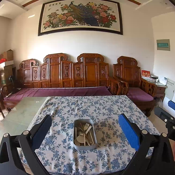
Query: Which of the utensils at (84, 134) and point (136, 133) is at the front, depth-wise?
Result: Point (136, 133)
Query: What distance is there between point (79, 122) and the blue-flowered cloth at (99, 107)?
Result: 11.1 inches
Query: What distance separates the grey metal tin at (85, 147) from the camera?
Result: 13.4 inches
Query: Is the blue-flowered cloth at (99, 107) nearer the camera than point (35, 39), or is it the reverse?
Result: The blue-flowered cloth at (99, 107)
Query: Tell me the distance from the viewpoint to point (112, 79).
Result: 52.1 inches
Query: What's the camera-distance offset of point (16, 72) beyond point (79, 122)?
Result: 37.1 inches
